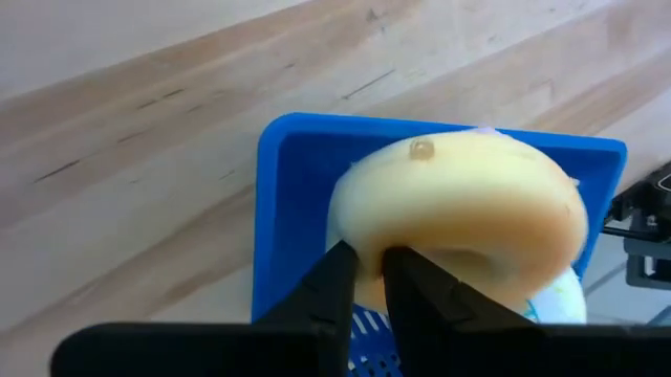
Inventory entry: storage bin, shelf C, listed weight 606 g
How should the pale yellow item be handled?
Grip it gently, without squashing it.

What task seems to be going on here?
The gripper seems to be picking up a rounded, bun-like item from a blue container or placing it there.

Depth of the pale yellow bun at (468, 219) from the viewer, in mm? Tell me briefly.
Close to 90 millimetres.

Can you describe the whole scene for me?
A dark gripper reaches over a blue container with a slotted part, on a surface with light wood grain. A blurry, pale yellow and tan bun-like item is at the gripper's fingertips, with something white and pale teal partly visible beneath it. Some black equipment shows at the right edge.

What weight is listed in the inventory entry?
The listed weight is 606 g.

